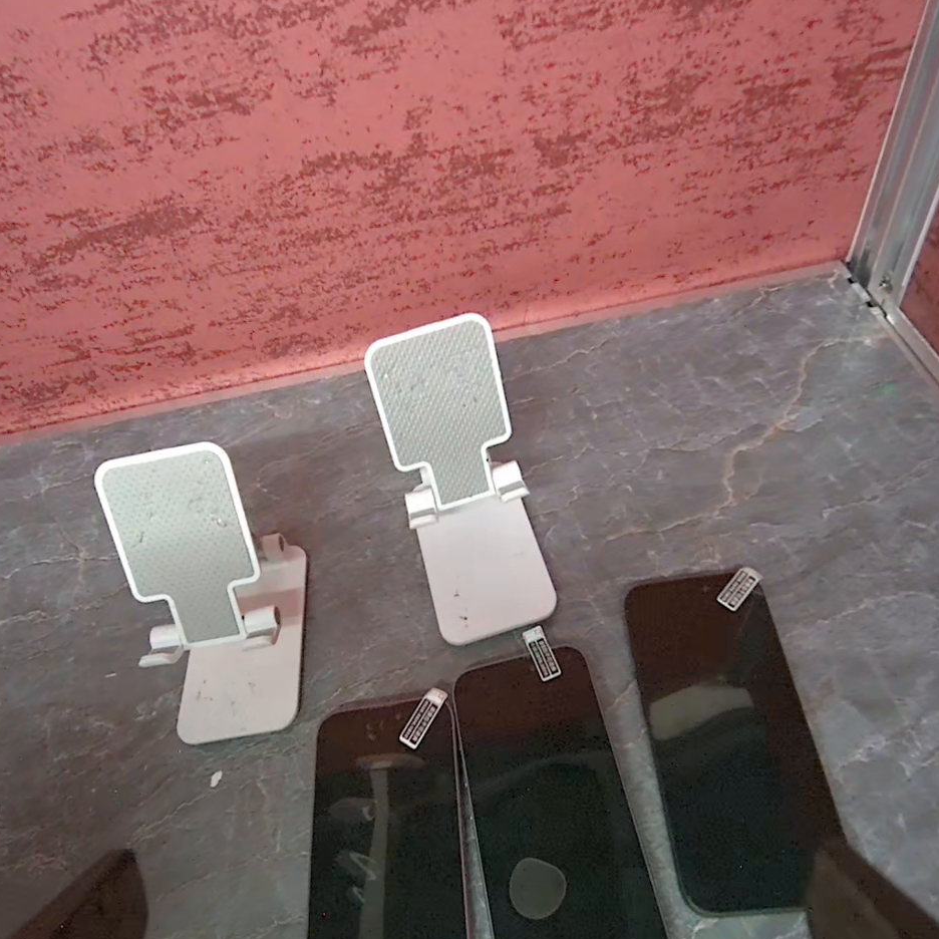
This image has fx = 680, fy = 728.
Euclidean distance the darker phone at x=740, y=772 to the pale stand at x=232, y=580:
25.6 cm
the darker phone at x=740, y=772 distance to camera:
30.8 cm
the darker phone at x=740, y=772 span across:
7.2 cm
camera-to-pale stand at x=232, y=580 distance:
33.9 cm
